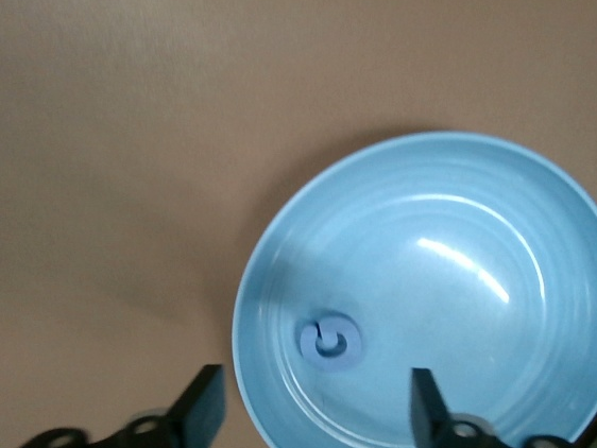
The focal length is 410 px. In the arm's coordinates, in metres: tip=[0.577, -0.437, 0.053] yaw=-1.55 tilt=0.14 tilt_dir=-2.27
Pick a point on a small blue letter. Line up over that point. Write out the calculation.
Small blue letter: pixel (330, 342)
Going straight down, the gripper lands at: (313, 343)
Error right in the image ≈ 0.009 m
Error up in the image ≈ 0.000 m
Image right, in the arm's axes = (cos(yaw), sin(yaw)) = (cos(-1.55), sin(-1.55)) = (0.021, -1.000)
Image up, in the arm's axes = (-sin(yaw), cos(yaw)) = (1.000, 0.021)
Move = error right × image right + error up × image up = 0.009 × (0.021, -1.000) + 0.000 × (1.000, 0.021) = (0.000, -0.009) m
Goal = tip + move = (0.577, -0.437) + (0.000, -0.009) = (0.577, -0.446) m
Length of the move = √(0.000² + (-0.009)²) = 0.009 m
Lined up before moving (within 0.02 m)? 0.009 < 0.02, so yes
